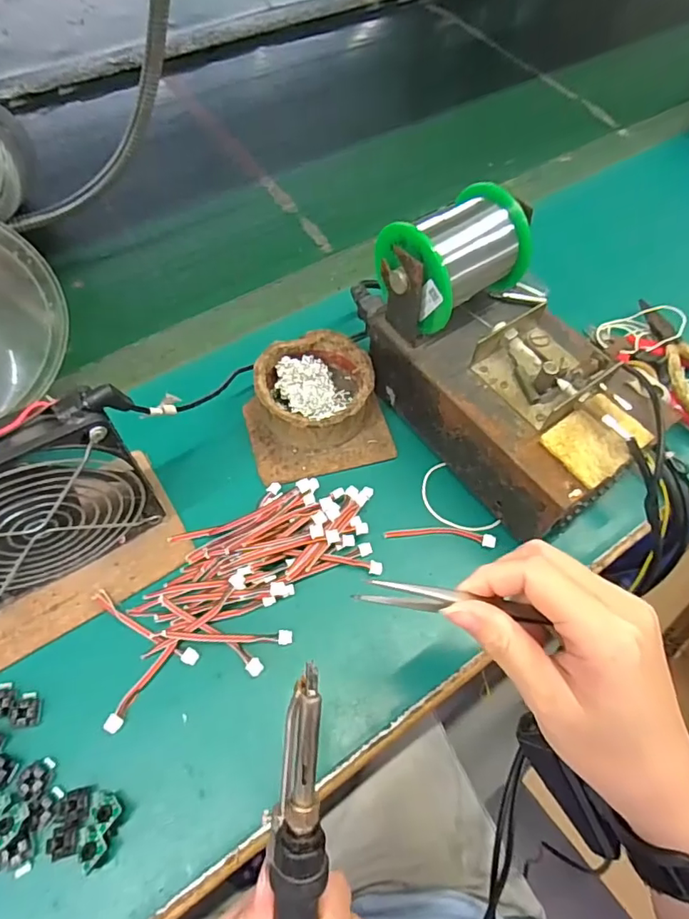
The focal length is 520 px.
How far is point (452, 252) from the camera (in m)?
0.306
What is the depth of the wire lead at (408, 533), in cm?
35.6
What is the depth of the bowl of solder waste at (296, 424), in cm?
38.8
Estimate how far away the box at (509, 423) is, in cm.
36.4
